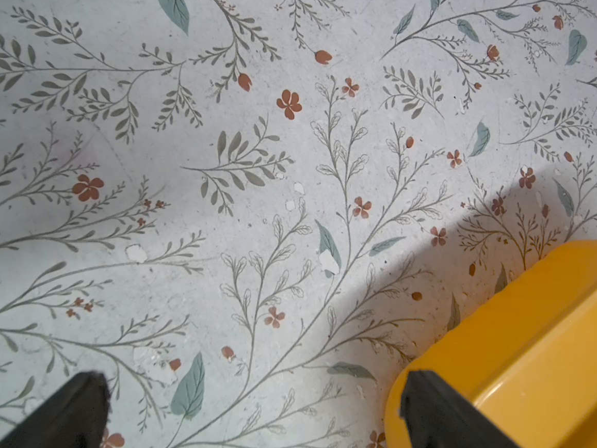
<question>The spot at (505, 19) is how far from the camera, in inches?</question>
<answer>That's 11.3 in.</answer>
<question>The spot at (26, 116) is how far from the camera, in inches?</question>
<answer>That's 6.8 in.</answer>
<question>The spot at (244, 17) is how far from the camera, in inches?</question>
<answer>That's 8.4 in.</answer>
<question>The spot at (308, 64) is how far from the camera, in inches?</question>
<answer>That's 9.0 in.</answer>
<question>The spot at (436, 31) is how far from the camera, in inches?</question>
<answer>That's 10.4 in.</answer>
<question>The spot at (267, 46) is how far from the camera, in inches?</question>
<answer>That's 8.6 in.</answer>
